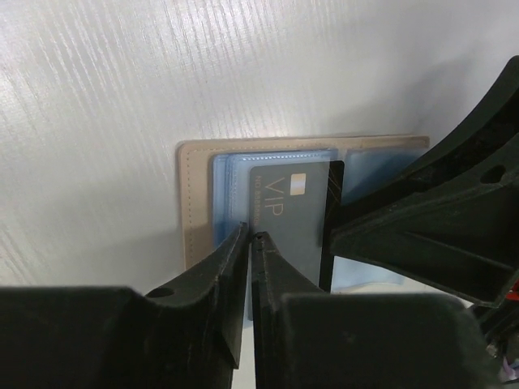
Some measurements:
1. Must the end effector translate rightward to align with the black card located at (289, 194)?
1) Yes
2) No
1
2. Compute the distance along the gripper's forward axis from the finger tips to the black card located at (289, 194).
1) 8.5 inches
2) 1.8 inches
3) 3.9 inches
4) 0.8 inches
4
